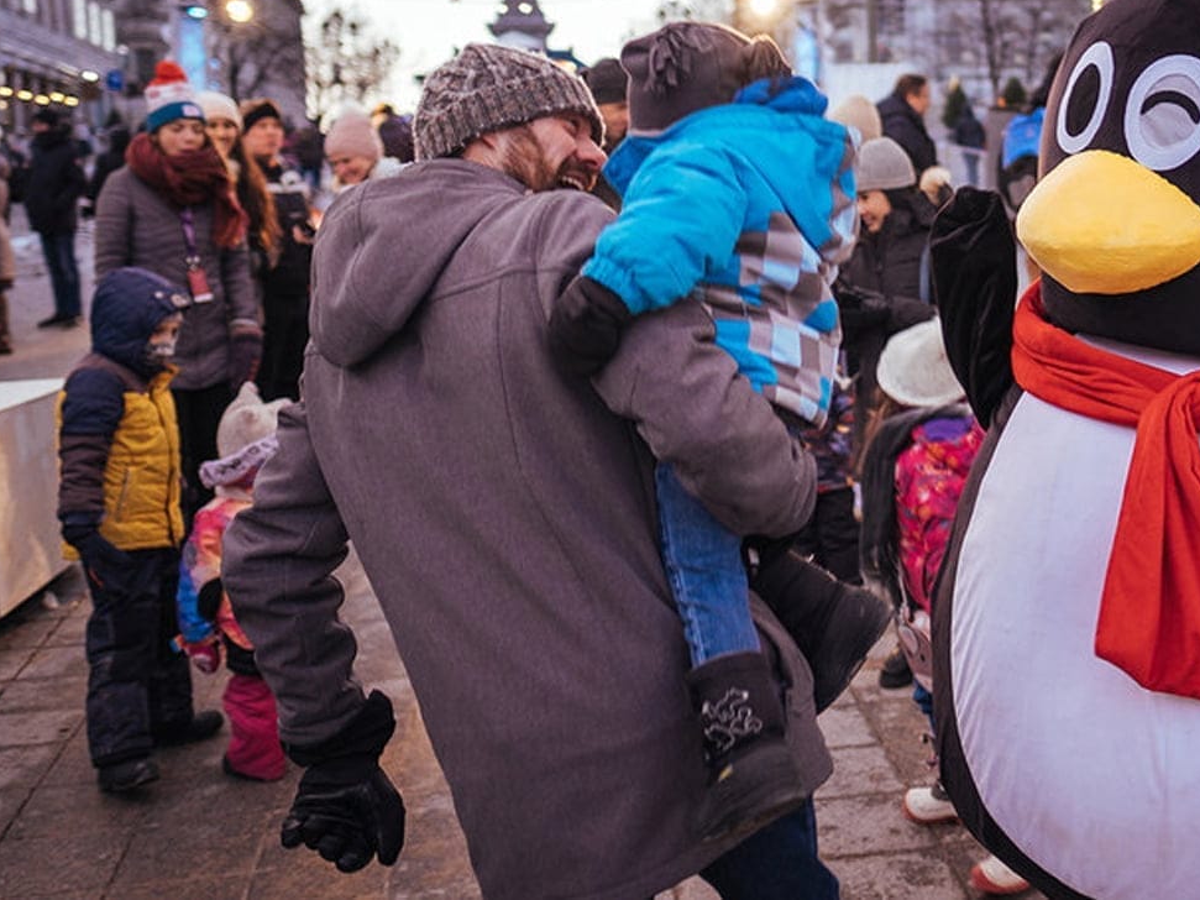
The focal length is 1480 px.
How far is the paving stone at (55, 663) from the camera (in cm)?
544.9
